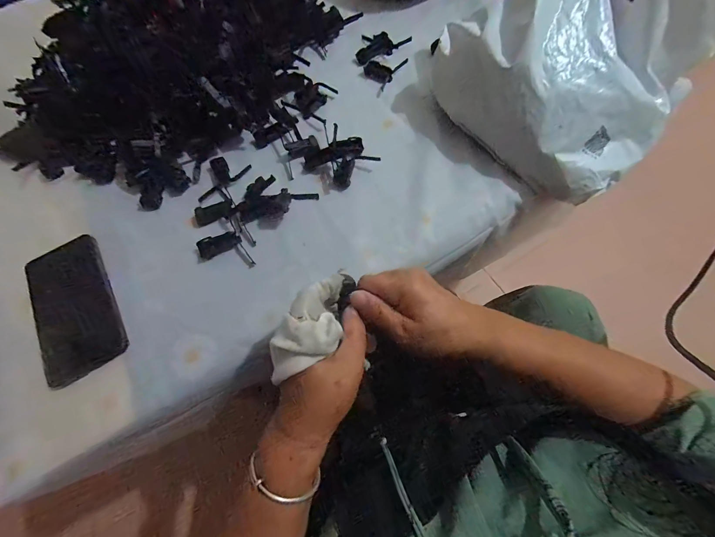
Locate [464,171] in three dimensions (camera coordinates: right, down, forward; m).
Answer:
(0.142, -0.128, 0.412)

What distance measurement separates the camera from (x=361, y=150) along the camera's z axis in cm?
42.3

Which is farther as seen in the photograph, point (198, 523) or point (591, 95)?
point (591, 95)

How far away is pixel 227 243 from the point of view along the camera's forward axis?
37.2cm

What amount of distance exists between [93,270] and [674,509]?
53.9 centimetres

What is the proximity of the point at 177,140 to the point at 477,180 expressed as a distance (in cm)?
41.3

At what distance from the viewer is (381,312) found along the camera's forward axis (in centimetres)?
25.9

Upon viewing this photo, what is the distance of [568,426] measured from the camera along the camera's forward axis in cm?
22.4

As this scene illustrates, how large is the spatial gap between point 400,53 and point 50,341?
1.986ft

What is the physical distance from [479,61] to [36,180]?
60.4cm

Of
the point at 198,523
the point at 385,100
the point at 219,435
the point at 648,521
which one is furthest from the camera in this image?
the point at 385,100

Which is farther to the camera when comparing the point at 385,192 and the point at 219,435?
the point at 385,192

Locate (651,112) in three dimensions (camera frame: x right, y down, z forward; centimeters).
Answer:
(33.5, -17.8, 35.5)

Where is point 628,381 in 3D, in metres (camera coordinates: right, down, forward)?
(0.220, 0.091, 0.252)

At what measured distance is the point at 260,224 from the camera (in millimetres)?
384

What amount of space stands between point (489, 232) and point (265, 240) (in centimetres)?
28.7

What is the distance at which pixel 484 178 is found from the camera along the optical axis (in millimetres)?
407

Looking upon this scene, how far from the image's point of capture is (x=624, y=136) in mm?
363

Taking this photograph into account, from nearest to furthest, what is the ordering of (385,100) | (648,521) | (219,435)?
(648,521) < (219,435) < (385,100)

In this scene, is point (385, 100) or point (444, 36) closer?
point (444, 36)

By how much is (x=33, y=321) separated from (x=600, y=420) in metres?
0.543

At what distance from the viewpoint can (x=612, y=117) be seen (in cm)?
35.2

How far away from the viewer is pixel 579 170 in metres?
0.361
